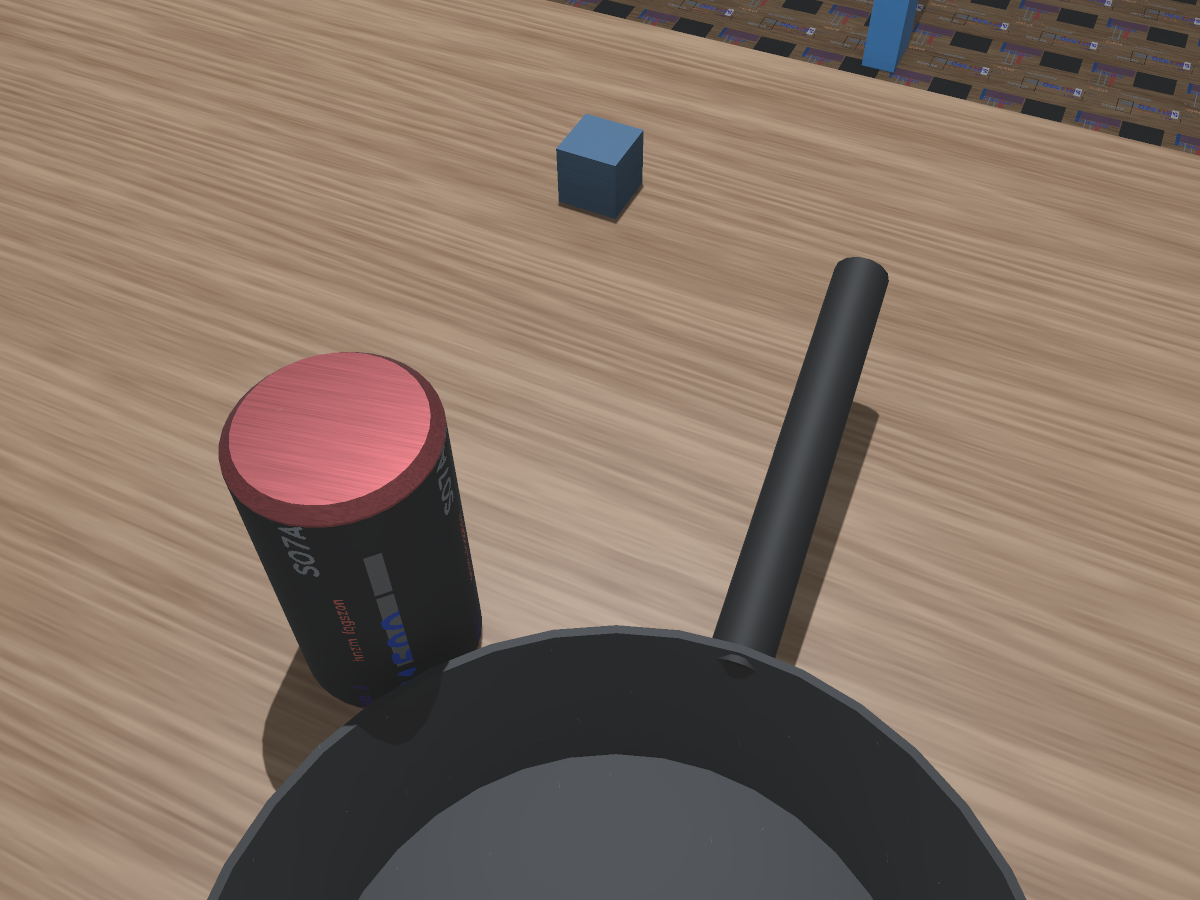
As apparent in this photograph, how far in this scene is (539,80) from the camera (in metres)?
0.646

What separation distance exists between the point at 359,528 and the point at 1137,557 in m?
0.305

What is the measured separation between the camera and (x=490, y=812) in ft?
1.218

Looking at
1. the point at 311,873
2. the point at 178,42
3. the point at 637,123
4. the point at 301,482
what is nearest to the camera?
the point at 301,482

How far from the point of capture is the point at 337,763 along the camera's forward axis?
34.5 cm

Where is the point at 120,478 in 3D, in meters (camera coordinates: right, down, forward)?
(-0.201, 0.012, 0.466)

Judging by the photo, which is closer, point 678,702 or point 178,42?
point 678,702

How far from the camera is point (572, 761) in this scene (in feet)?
1.254

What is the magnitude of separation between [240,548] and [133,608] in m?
0.045

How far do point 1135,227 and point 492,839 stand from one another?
0.433 meters

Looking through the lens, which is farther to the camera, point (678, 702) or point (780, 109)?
point (780, 109)

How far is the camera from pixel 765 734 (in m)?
0.367

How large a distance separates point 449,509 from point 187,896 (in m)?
0.154

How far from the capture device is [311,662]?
385 millimetres

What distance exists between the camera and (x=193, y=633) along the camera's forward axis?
42.0 centimetres

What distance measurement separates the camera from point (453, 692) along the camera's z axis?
1.188 ft

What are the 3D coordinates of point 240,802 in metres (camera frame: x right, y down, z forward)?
(-0.122, 0.120, 0.378)

